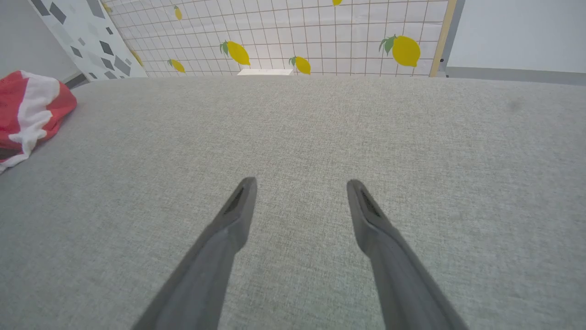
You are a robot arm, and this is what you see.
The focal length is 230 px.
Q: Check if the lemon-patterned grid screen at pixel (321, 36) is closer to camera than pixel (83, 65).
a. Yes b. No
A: a
